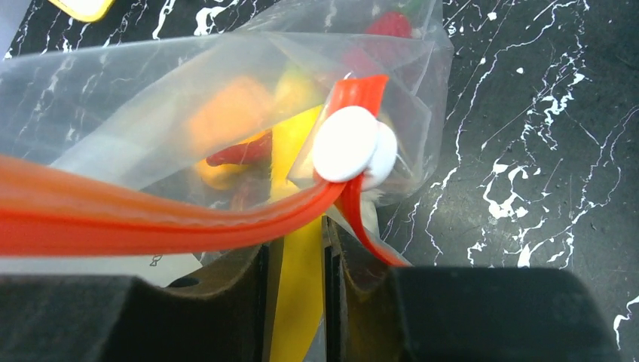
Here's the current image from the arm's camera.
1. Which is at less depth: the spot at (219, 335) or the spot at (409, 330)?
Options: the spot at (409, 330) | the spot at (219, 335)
the spot at (409, 330)
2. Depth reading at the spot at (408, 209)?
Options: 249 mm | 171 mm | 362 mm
249 mm
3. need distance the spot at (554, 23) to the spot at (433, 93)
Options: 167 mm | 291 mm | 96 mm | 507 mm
96 mm
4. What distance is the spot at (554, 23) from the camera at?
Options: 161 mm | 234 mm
234 mm
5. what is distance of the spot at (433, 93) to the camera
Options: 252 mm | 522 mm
252 mm
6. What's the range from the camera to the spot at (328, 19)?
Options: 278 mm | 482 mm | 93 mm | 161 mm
278 mm
